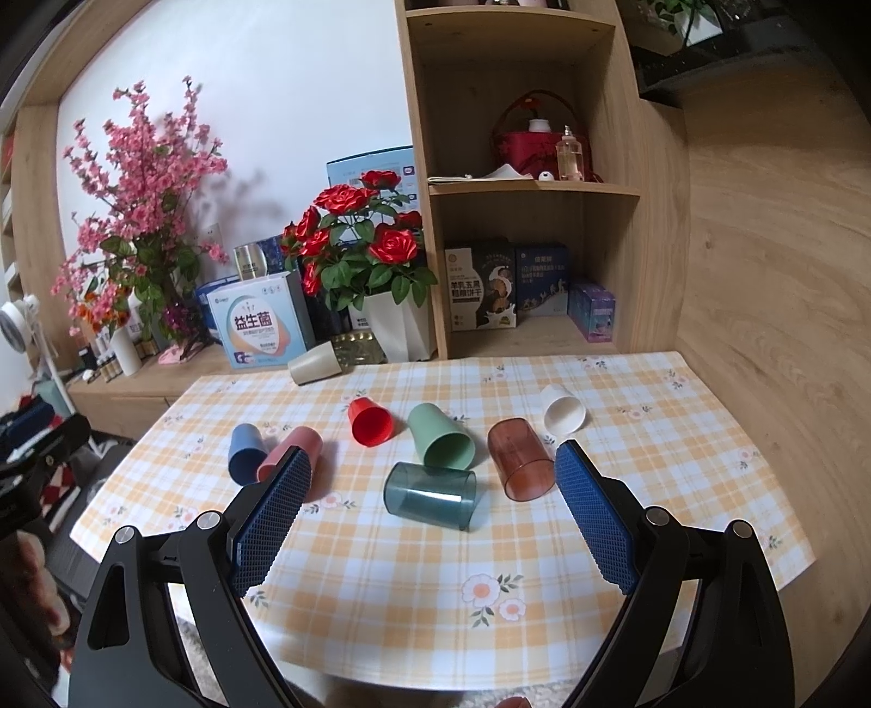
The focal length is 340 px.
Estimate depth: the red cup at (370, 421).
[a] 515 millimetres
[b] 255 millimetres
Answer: [a]
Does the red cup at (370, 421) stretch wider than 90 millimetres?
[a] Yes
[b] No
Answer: [b]
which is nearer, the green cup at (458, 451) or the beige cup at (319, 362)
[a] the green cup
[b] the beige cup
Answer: [a]
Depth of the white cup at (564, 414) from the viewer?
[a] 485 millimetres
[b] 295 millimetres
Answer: [a]
